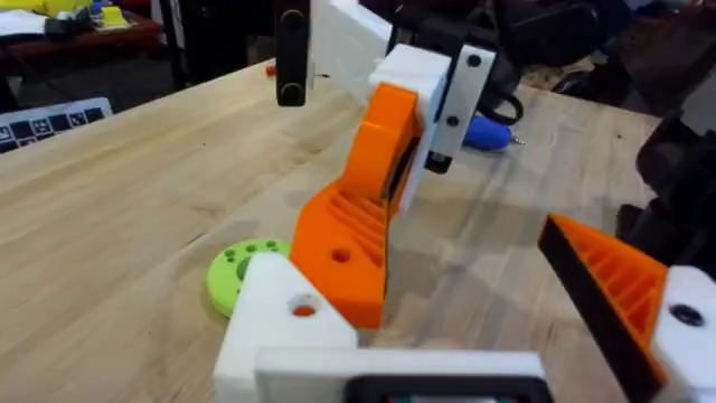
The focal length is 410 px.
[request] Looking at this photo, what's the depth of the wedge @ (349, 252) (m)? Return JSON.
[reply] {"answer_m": 0.158}
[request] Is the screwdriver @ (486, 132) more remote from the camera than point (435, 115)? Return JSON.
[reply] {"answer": true}
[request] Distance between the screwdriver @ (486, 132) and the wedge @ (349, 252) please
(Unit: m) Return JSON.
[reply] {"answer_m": 0.496}
